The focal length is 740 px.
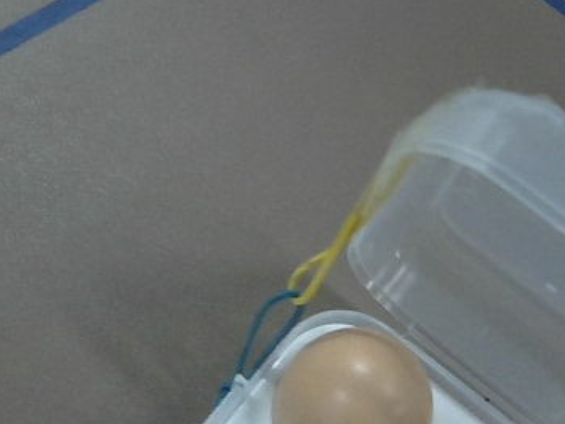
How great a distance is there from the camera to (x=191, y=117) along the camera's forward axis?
0.292m

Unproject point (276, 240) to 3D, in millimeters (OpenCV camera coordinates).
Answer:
(-2, 10, 273)

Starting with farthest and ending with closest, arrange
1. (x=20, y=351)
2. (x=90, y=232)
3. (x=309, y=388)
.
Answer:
(x=90, y=232) > (x=20, y=351) > (x=309, y=388)

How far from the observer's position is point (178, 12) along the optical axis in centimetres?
31.5

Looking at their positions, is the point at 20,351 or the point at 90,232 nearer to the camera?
the point at 20,351

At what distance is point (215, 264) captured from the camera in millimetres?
265

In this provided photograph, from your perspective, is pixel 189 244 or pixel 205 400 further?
pixel 189 244

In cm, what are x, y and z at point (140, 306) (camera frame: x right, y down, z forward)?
(-4.7, 3.1, 25.4)

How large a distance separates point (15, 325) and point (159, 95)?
102 mm

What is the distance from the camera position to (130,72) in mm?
297

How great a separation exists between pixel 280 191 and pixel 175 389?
8.3 centimetres

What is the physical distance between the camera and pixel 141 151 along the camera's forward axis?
281 mm

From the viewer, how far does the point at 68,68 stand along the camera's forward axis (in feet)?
0.961

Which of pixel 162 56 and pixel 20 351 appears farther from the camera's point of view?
pixel 162 56

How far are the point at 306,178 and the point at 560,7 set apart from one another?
171 mm

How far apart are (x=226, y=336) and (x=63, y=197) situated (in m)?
0.076

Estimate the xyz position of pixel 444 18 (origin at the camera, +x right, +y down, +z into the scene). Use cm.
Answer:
(7.6, -9.1, 34.1)

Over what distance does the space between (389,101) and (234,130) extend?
0.069 metres

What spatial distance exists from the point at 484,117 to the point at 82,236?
0.532 feet

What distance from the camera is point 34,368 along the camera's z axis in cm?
23.9

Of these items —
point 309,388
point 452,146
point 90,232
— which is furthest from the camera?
point 90,232

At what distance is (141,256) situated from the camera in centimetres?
26.2

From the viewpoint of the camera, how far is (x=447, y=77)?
32.4 cm
